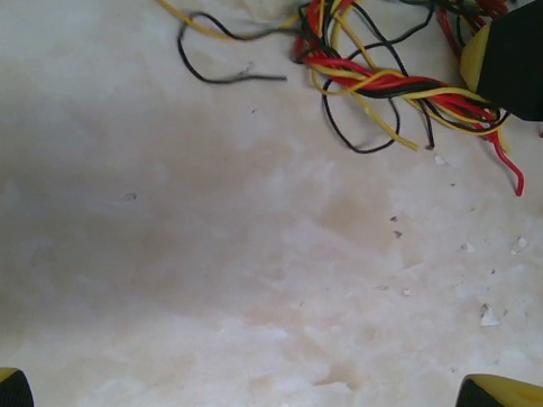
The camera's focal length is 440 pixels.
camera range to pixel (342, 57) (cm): 24
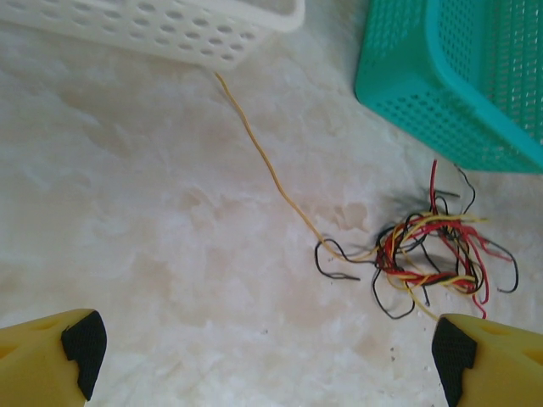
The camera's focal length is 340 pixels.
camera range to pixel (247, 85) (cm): 26
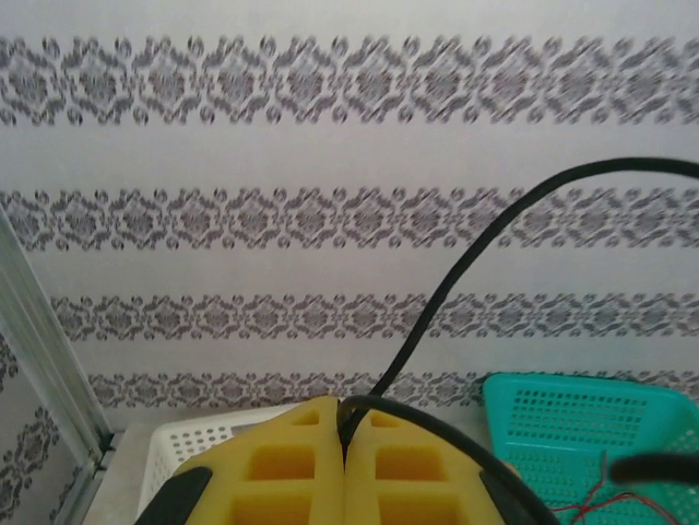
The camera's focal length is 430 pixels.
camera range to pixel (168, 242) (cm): 46
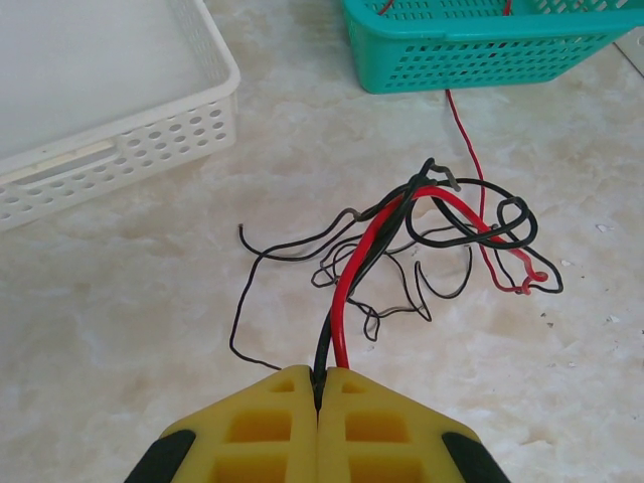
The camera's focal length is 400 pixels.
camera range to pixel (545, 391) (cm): 28
